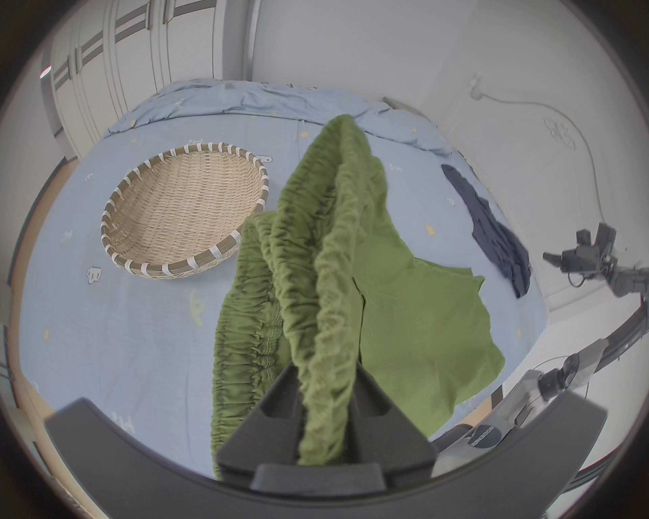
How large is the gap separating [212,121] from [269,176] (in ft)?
1.257

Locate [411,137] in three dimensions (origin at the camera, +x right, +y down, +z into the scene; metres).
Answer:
(0.380, -0.537, 0.621)

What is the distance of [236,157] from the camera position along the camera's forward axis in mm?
272

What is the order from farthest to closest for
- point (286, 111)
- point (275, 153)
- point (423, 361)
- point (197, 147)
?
1. point (286, 111)
2. point (275, 153)
3. point (197, 147)
4. point (423, 361)

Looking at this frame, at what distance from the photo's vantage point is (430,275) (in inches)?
11.45

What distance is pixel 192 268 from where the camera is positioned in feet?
0.527

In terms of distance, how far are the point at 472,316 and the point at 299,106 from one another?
31.70 inches

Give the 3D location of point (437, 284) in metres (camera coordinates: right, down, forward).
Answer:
(0.209, 0.046, 0.290)

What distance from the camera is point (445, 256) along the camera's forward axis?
368mm

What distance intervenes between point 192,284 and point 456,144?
1.559 metres

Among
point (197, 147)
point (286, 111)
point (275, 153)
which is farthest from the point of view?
point (286, 111)

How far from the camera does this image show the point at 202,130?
39.0 centimetres

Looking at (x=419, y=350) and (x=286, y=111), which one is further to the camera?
(x=286, y=111)

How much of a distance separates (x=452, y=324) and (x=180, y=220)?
1.716 ft

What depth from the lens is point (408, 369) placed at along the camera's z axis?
206 mm

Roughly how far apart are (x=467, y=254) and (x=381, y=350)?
1.284ft

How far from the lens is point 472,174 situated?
2.471 feet

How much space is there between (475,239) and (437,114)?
1415mm

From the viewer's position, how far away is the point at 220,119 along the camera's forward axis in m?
0.436

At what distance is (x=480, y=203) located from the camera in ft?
1.777

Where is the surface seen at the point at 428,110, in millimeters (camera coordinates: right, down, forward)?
(947, -1362, 1148)

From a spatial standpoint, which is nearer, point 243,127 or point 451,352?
point 451,352

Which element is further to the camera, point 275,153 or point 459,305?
point 275,153
